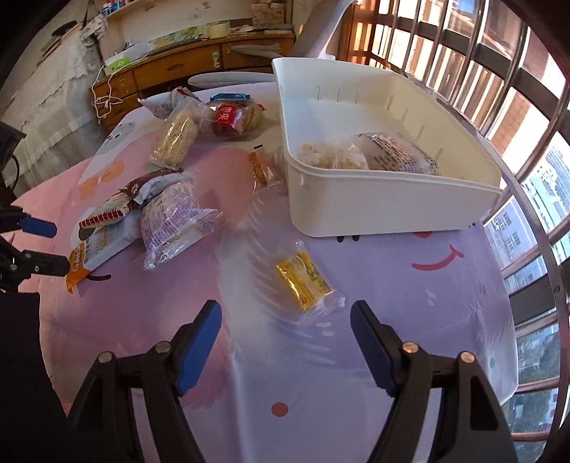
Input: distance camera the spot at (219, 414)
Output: 124 mm
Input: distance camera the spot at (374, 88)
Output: 308 mm
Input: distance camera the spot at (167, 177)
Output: 218 mm
